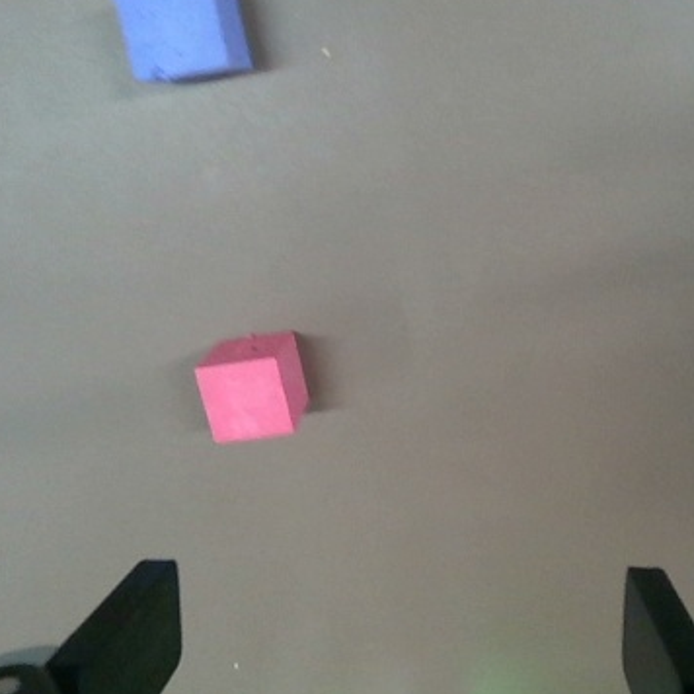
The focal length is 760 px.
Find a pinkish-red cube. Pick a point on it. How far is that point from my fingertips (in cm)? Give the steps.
Where the fingertips would meet: pixel (403, 609), depth ~ 16.4 cm
Pinkish-red cube: pixel (252, 383), depth ~ 53.6 cm
Ahead = object depth - fingertip depth = 53.6 - 16.4 = 37.2 cm
Right of the fingertips ~ -13.0 cm
Down from the fingertips ~ -2.0 cm
Total distance = sqrt(ahead**2 + right**2 + down**2) = sqrt(37.2**2 + (-13.0)**2 + (-2.0)**2) = 39.5 cm
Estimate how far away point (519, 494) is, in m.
0.626
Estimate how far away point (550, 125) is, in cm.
53.9
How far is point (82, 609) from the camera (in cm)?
66.1
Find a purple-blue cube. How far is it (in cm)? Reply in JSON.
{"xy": [182, 24], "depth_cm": 46.5}
